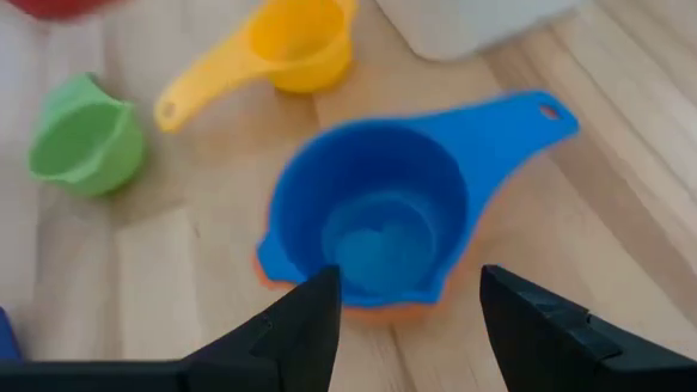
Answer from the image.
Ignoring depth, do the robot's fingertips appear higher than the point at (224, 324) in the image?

Yes.

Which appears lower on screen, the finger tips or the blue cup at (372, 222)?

In the image, the finger tips appear lower than the blue cup at (372, 222).

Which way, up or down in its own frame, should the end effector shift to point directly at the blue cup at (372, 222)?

Go down.

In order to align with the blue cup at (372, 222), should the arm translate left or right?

I'd say left.

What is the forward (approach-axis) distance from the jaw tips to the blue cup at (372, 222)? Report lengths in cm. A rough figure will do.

Something like 9 centimetres.

